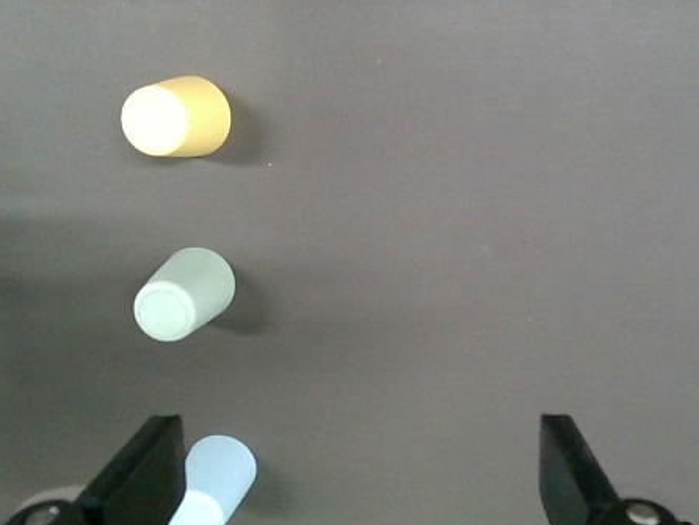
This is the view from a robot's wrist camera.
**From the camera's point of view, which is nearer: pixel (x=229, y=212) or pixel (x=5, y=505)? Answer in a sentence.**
Pixel (x=229, y=212) sits closer.

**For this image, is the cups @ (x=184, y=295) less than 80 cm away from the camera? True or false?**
True

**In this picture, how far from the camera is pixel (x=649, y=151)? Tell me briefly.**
Approximately 54.1 cm.

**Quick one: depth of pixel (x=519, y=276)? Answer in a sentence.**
It's 58.8 cm away.

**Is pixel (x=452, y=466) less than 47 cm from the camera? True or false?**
False

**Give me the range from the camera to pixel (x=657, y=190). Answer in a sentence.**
It's 55.0 cm away.

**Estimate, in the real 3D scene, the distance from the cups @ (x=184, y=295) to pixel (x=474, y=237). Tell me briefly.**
Roughly 27.1 cm in a straight line.

